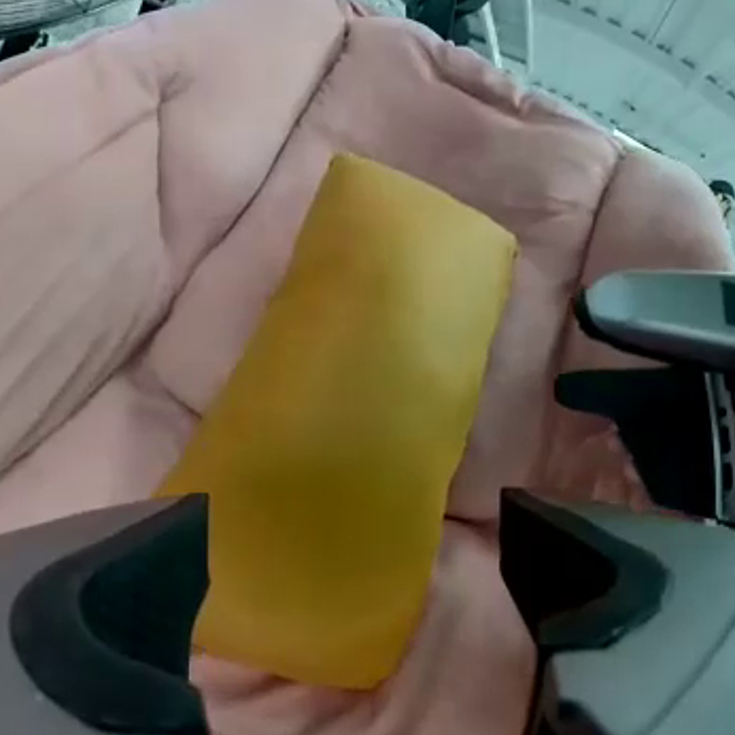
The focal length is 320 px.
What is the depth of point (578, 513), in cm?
7.2
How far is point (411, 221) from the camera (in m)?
0.202
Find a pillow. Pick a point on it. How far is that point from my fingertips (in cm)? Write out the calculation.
Where the fingertips would meet: at (381, 486), depth ≈ 11.0 cm
Pillow: at (323, 455), depth ≈ 14.5 cm
Forward = object depth - fingertip depth = 14.5 - 11.0 = 3.5 cm
Right of the fingertips ≈ -2.5 cm
Down from the fingertips ≈ 0.2 cm
Straight-line distance = √(forward² + right² + down²) = √(3.5² + (-2.5)² + 0.2²) = 4.3 cm
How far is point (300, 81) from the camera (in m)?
0.269
